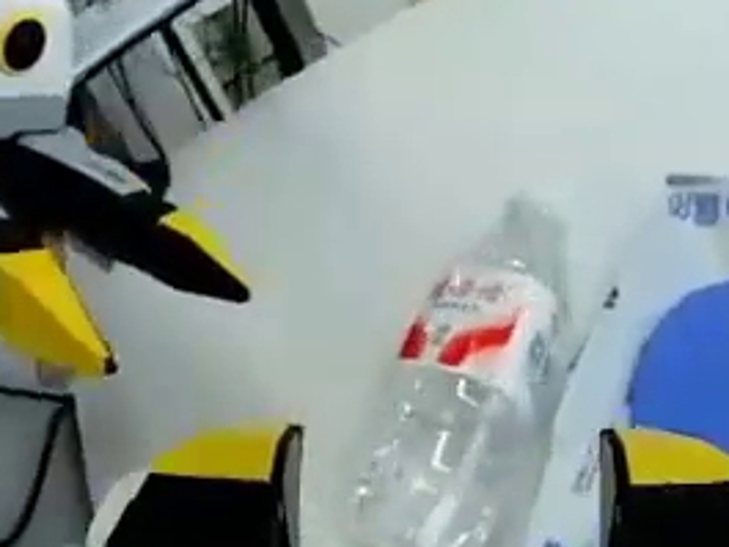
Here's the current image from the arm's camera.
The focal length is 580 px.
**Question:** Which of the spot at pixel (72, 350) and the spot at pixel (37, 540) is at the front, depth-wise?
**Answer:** The spot at pixel (72, 350)

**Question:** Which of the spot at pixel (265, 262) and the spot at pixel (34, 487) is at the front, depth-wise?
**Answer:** The spot at pixel (34, 487)

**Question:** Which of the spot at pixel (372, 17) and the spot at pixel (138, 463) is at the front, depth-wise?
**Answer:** The spot at pixel (138, 463)

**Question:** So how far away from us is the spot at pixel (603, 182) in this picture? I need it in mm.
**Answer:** Around 309 mm

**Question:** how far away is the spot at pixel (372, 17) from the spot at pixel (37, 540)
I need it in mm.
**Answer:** Around 2052 mm

